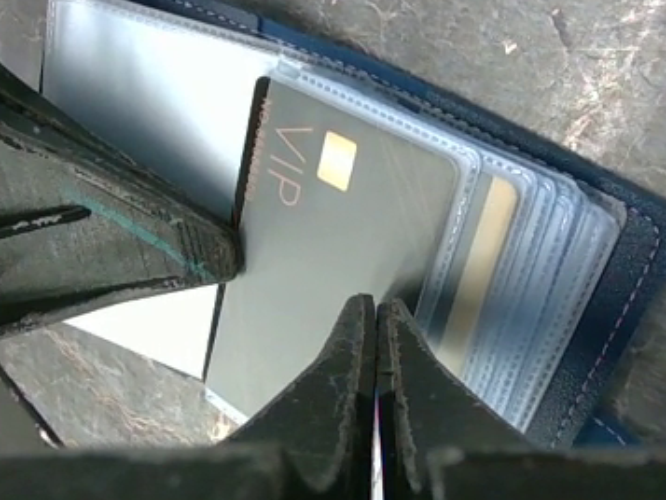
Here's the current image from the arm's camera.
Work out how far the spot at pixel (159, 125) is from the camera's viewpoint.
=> ~7.2 in
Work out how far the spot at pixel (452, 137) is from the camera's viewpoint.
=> ~5.4 in
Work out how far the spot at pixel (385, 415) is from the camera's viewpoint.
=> ~3.6 in
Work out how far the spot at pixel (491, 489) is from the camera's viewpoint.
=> ~1.3 in
